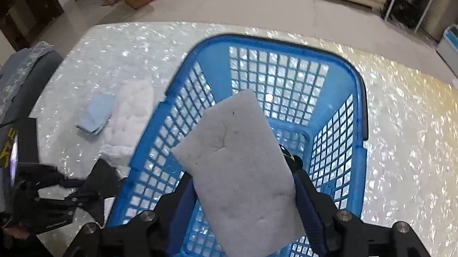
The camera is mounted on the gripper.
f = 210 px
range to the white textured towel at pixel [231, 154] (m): 0.104
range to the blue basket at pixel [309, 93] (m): 0.245
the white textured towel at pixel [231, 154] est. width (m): 0.049
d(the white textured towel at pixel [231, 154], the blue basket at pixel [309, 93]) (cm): 17.2
